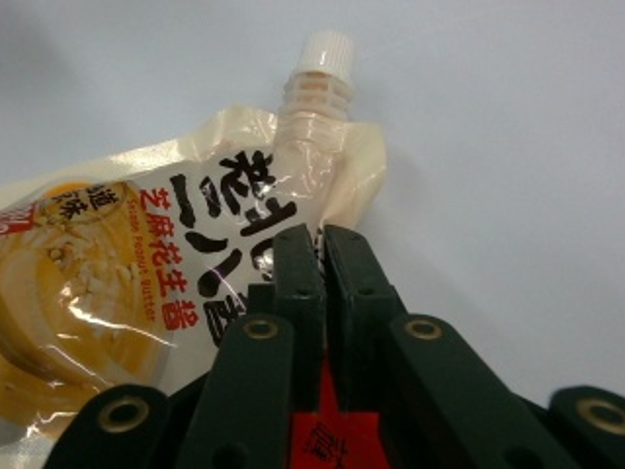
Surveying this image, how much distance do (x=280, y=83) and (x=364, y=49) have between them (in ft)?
0.120

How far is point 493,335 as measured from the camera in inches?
4.75

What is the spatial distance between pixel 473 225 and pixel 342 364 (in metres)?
0.076

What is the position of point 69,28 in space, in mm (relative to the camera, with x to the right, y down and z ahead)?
(-102, -86, 168)

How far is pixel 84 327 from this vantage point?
3.68 inches

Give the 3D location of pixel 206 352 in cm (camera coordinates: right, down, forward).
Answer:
(-2.6, 2.8, 10.0)

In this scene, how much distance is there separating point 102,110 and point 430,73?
0.123 meters

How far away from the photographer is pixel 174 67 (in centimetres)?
16.0

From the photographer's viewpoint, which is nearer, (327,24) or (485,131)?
(485,131)

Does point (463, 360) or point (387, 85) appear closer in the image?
point (463, 360)

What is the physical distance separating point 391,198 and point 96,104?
11.3cm

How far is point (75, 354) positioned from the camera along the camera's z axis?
90 millimetres

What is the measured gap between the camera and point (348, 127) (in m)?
0.108

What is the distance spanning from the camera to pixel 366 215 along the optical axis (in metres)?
0.135

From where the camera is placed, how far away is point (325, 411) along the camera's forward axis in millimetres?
80

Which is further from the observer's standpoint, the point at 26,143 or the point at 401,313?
the point at 26,143

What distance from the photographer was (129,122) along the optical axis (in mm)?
148
